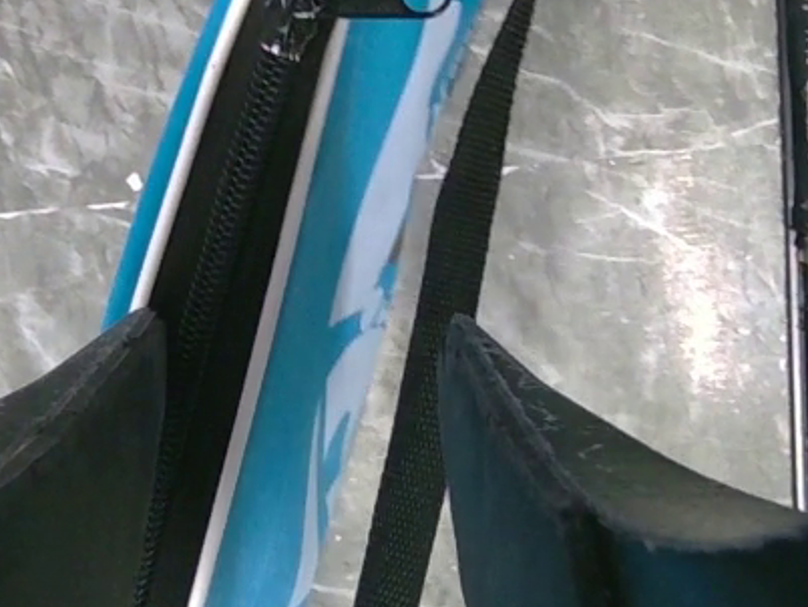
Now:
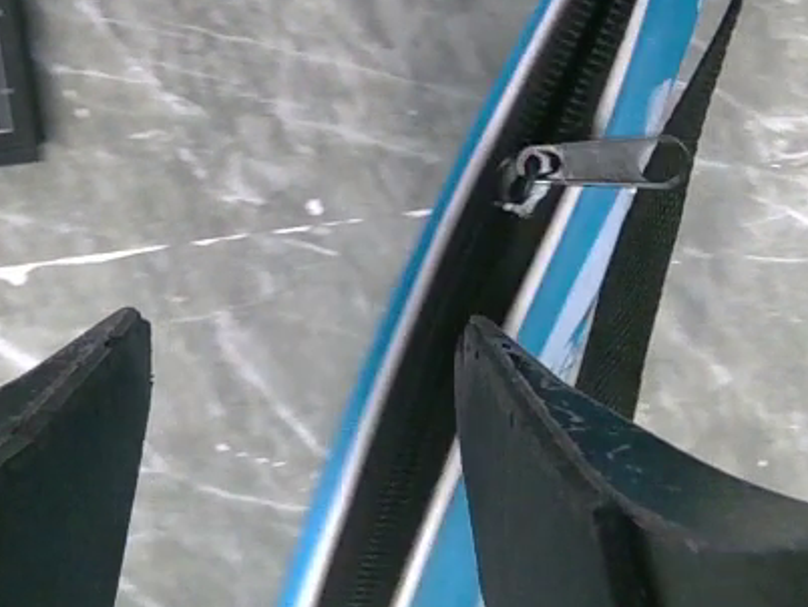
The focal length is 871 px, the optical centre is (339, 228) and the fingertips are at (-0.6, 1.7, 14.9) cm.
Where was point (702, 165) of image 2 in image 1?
[542, 156]
